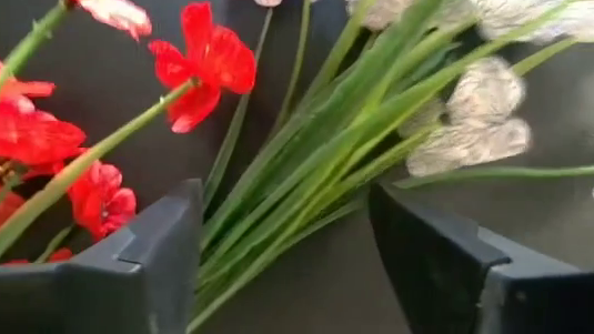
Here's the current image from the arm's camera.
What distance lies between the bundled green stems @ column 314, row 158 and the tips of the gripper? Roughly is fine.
The distance separating the bundled green stems @ column 314, row 158 from the fingertips is 0.02 m.
